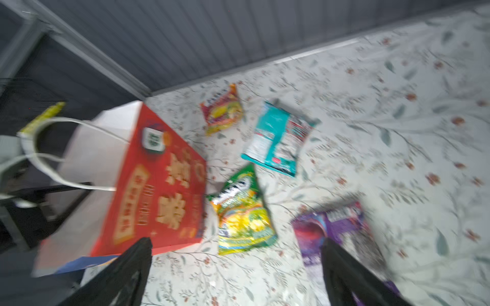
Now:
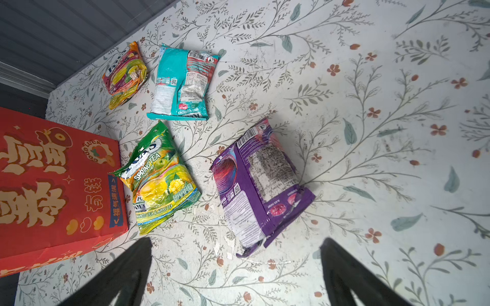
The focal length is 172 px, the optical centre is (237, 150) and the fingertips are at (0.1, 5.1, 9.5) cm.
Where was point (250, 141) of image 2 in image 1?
[343, 220]
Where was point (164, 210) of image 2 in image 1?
[243, 243]
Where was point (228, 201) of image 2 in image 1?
[312, 263]
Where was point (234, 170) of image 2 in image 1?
[322, 238]
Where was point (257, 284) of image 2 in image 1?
out of view
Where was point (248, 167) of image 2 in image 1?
[339, 243]
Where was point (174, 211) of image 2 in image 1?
[252, 247]
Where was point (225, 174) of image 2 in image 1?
[311, 237]
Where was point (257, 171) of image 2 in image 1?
[348, 250]
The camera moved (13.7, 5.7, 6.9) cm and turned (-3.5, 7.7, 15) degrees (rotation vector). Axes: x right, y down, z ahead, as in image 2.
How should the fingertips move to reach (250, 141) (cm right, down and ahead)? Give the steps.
In image 1: (343, 220)
Lens distortion: small
Corrected for the turn = (343, 220) rotated by (3.5, -7.7, -15) degrees = (324, 180)
Shift in x = 324 − 250 = 74 px
Pixels from centre = 324 − 237 = 87 px
Depth = (focal length × move right − pixels from centre × move ahead) / shift = (172 × 13.7 − 87 × 6.9) / 74 = (2356.4 − 600.3) / 74 = 1756.1 / 74 = 23.7 cm
Right of the camera = (x − centre x) × depth / focal length = (250 − 237) × 23.7 / 172 = 1.8 cm
Down from the camera = (y − centre y) × depth / focal length = (141 − 150) × 23.7 / 172 = -1.2 cm
From the fingertips = (right, down, depth) − fingertips = (1.8, -1.2, 23.7) − (0.1, 5.1, 9.5) = (1.7, -6.3, 14.2) cm
Would the fingertips close on that exact spot? no
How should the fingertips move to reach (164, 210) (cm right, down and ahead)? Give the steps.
In image 1: (243, 243)
Lens distortion: small
Corrected for the turn = (243, 243) rotated by (3.5, -7.7, -15) degrees = (242, 228)
Shift in x = 242 − 164 = 78 px
Pixels from centre = 242 − 237 = 5 px
Depth = (focal length × move right − pixels from centre × move ahead) / shift = (172 × 13.7 − 5 × 6.9) / 78 = (2356.4 − 34.5) / 78 = 2321.9 / 78 = 29.8 cm
Right of the camera ≈ -12.6 cm
Down from the camera ≈ 9.8 cm
From the fingertips = (right, down, depth) − fingertips = (-12.6, 9.8, 29.8) − (0.1, 5.1, 9.5) = (-12.7, 4.7, 20.3) cm
Would the fingertips close on that exact spot? no
